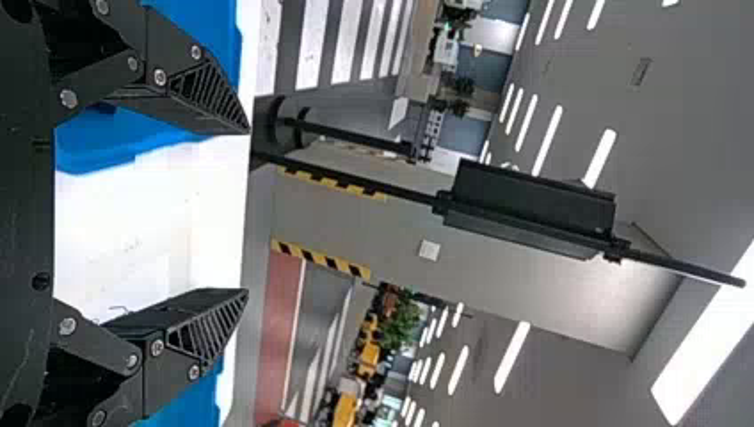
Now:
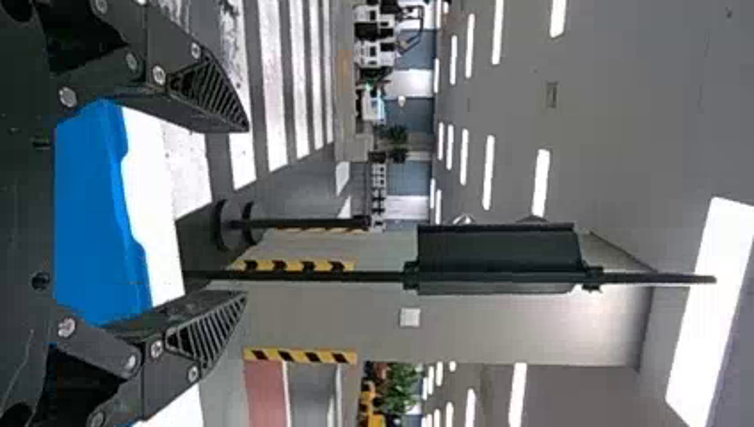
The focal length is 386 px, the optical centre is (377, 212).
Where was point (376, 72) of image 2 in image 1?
[459, 13]
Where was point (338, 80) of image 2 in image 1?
[419, 11]
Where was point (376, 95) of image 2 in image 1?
[453, 37]
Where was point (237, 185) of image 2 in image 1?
[298, 86]
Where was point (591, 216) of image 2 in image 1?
[637, 208]
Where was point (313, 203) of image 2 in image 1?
[365, 129]
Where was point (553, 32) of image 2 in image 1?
[666, 3]
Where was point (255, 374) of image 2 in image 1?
[276, 265]
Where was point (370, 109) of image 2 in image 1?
[443, 51]
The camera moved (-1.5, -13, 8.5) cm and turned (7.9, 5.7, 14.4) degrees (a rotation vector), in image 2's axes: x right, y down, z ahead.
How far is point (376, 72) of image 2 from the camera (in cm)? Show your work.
Same point in image 1: (459, 13)
Lens distortion: small
Corrected for the turn = (459, 13) rotated by (-7.9, -5.7, -14.4) degrees = (374, 69)
Disparity in y = 69 - 72 = -3 px, too small to triangulate
Depth ≈ 1033.0 cm
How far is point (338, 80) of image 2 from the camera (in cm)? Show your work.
Same point in image 1: (419, 11)
Lens distortion: small
Corrected for the turn = (419, 11) rotated by (-7.9, -5.7, -14.4) degrees = (338, 75)
Disparity in y = 75 - 80 = -5 px, too small to triangulate
Depth ≈ 694.5 cm
